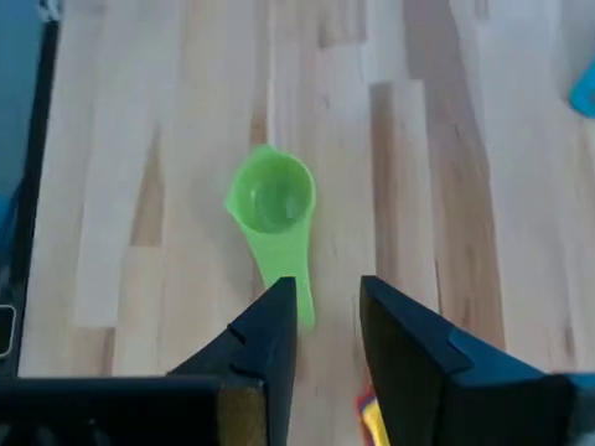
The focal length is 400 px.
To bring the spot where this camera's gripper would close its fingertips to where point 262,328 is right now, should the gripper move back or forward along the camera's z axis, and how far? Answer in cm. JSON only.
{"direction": "back", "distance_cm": 3.7}

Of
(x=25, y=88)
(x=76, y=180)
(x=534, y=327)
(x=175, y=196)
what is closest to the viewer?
(x=534, y=327)

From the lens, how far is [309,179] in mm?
308

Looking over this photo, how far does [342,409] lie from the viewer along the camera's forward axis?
0.295 meters

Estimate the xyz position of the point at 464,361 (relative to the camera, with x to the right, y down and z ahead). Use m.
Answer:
(0.026, 0.021, 0.062)

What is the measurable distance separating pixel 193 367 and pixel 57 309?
36.2cm

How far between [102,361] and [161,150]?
0.192 meters

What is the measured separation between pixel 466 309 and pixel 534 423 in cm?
27.3

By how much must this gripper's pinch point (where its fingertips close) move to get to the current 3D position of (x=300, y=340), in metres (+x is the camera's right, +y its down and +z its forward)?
(-0.007, 0.072, 0.201)

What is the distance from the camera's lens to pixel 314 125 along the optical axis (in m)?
0.343

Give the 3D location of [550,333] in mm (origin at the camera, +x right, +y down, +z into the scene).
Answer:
(176, 77, 278)

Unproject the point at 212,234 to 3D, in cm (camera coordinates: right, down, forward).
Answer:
(-7.3, 1.0, 34.1)

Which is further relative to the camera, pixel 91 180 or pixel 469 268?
pixel 91 180

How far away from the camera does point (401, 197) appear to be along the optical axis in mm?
317

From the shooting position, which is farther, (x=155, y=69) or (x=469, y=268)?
(x=155, y=69)

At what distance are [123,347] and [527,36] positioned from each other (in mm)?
420

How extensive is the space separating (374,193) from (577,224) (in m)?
0.145

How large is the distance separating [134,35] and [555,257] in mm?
425

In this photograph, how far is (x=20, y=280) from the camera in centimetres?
36.7

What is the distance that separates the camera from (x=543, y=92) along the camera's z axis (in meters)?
0.311

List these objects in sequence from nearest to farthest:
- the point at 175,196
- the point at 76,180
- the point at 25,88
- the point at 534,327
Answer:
the point at 534,327 → the point at 175,196 → the point at 76,180 → the point at 25,88

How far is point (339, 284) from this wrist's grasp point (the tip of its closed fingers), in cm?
20.7

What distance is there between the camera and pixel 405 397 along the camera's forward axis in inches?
2.90

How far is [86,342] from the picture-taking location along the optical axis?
0.345 meters

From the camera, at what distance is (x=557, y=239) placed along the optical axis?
28.9 centimetres

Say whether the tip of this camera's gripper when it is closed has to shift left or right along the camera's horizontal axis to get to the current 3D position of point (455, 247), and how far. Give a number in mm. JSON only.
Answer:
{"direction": "right", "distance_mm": 109}

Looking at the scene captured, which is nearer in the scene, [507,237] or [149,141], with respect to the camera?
[507,237]
